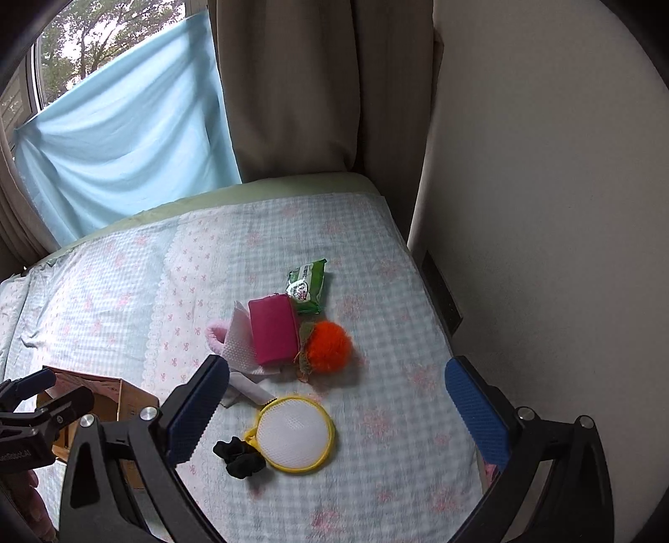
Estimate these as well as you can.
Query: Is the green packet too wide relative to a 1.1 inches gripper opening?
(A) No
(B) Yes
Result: (B) Yes
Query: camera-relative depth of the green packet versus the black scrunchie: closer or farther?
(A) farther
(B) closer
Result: (A) farther
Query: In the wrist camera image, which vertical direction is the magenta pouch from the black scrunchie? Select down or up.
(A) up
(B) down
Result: (A) up
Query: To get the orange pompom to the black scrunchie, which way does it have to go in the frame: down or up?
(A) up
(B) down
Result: (B) down
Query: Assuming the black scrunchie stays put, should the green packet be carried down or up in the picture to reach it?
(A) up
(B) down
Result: (B) down
